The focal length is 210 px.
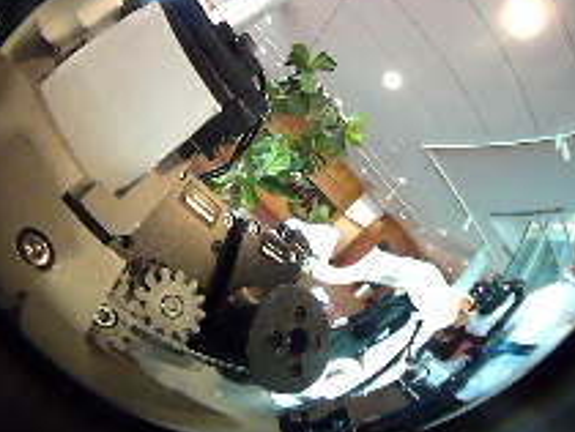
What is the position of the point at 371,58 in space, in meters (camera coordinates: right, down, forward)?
(1.142, -1.869, 2.025)

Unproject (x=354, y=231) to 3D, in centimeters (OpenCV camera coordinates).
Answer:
(225.8, 65.2, 778.1)

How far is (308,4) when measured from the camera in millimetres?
1909

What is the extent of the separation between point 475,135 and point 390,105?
1.320 m

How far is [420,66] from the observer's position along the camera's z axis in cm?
155.8

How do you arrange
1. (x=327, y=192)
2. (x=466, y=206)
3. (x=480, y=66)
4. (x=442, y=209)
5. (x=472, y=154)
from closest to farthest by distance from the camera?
(x=480, y=66), (x=472, y=154), (x=466, y=206), (x=442, y=209), (x=327, y=192)

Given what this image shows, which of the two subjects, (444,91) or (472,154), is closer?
(444,91)

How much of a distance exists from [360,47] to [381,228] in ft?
21.585

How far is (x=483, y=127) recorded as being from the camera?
1.584 meters

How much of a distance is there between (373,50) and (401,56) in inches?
17.14

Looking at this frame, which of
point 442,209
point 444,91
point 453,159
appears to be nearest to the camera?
point 444,91

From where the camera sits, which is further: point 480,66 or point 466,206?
point 466,206

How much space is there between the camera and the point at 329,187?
288.80 inches

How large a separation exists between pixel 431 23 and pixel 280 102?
1668 mm

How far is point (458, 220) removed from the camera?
371.8 centimetres

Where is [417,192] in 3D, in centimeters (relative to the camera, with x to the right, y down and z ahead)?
(267.9, -19.5, 421.5)

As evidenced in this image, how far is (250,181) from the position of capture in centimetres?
116.8

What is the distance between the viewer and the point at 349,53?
7.431 ft

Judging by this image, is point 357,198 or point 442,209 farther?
point 357,198

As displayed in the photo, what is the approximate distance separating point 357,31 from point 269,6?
185.2cm

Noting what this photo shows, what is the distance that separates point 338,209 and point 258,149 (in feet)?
21.771

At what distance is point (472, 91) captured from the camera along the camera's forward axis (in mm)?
1332

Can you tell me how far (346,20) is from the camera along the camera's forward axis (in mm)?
1706
